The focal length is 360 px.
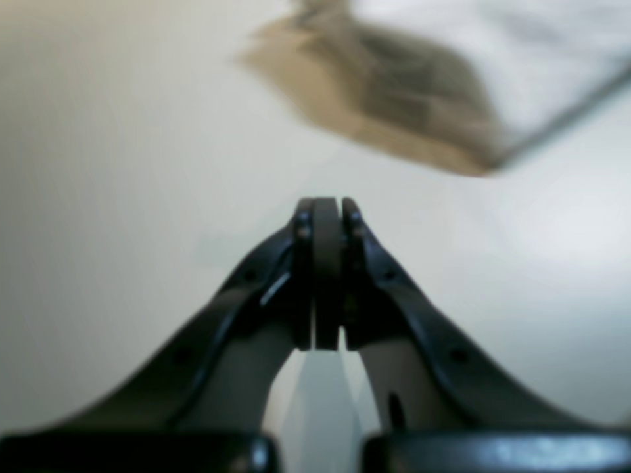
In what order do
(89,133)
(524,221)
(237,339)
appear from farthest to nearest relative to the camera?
(89,133), (524,221), (237,339)

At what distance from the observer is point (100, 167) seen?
0.255 m

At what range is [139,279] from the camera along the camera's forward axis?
195mm

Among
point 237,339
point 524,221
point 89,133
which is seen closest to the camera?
point 237,339

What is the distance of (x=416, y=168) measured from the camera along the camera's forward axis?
19.9 cm

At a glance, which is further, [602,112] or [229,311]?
[602,112]

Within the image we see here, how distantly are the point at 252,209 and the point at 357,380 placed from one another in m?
0.111

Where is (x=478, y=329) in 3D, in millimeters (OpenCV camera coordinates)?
(68, 39, 146)

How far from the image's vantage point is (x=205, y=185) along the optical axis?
0.224m

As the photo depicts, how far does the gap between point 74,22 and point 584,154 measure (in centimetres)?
48.3

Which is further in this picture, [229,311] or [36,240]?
[36,240]

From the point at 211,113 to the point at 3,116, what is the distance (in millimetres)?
187

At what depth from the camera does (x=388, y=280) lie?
0.275 feet

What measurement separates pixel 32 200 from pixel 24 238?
32 millimetres

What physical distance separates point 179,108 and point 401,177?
0.182m

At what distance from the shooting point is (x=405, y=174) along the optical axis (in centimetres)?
19.8

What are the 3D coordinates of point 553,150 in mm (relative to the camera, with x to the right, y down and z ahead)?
(127, -46, 187)

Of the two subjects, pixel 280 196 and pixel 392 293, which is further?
pixel 280 196

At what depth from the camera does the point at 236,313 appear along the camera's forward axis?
73 mm

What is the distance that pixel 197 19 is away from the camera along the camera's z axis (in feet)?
1.140

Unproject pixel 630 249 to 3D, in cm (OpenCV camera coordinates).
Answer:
(13.7, 0.6, 15.1)

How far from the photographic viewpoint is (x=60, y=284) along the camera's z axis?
0.203 meters
